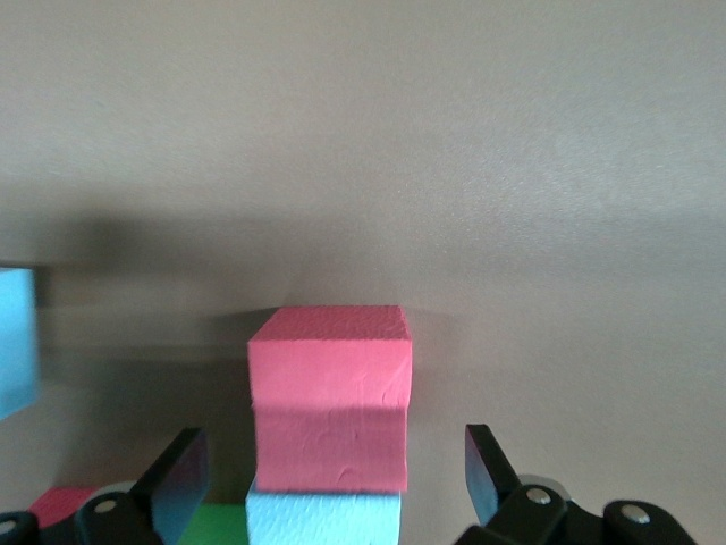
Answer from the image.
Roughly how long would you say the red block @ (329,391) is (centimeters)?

Probably 7.7 cm.

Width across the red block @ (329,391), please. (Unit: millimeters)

Close to 55 mm.

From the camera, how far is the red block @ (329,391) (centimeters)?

I'd estimate 15.3 cm.

